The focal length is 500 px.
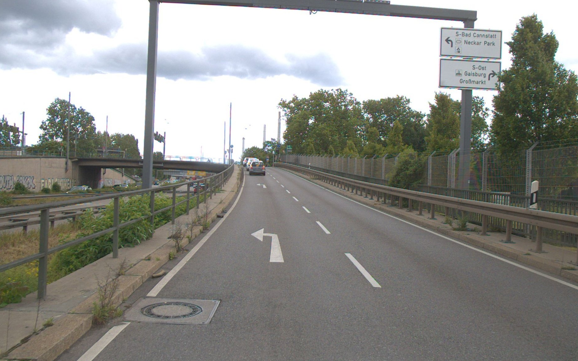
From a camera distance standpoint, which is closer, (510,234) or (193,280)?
(193,280)

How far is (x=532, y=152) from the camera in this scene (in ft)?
40.3

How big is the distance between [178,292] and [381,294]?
266 cm

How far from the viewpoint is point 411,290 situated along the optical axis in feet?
22.4

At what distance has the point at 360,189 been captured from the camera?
33.4 meters

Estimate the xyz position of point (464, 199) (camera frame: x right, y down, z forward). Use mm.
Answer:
(5578, 566, 15819)

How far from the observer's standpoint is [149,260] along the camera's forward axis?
802 centimetres

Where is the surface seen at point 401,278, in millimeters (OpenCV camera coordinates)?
(1718, 1434, 7662)

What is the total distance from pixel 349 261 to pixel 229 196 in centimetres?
1691

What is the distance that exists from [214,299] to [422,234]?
834cm

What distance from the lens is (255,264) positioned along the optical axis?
28.0 ft

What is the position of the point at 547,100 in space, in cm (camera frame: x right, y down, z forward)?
(643, -188, 1234)

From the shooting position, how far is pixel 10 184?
71257 mm

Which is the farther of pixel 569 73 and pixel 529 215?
pixel 569 73

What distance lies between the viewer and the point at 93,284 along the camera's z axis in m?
6.38

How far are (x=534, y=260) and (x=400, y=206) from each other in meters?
12.0

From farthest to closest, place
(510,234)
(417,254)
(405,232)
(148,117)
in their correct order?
(148,117) > (405,232) > (510,234) > (417,254)

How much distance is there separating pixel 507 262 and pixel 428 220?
6.64 metres

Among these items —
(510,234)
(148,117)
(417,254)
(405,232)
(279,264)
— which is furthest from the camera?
(148,117)

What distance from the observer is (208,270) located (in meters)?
7.90

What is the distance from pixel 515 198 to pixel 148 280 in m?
9.52

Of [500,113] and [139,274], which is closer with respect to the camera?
[139,274]

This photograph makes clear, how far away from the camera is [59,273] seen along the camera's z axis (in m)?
8.15
